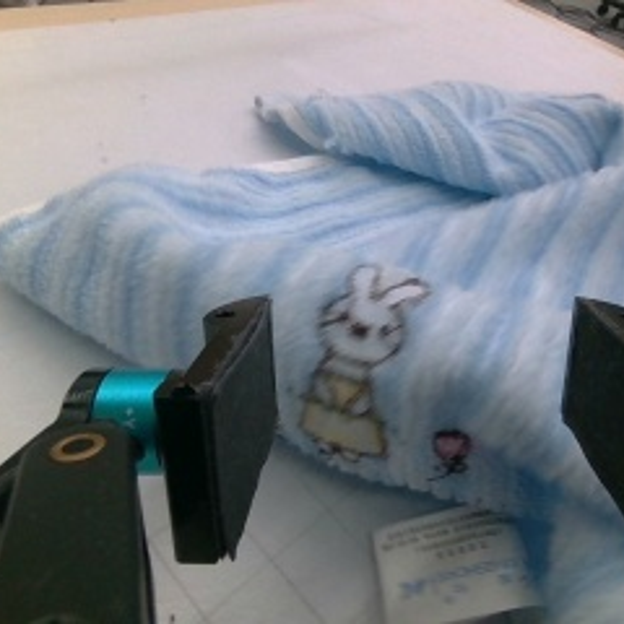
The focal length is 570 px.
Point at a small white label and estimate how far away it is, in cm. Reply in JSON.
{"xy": [448, 555], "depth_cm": 14.3}
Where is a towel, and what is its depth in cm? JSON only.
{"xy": [401, 380], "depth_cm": 11.5}
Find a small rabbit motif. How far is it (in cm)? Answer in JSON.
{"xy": [336, 417], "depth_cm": 12.7}
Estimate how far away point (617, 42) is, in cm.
296.1
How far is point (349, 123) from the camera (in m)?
0.25
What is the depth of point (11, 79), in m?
0.27
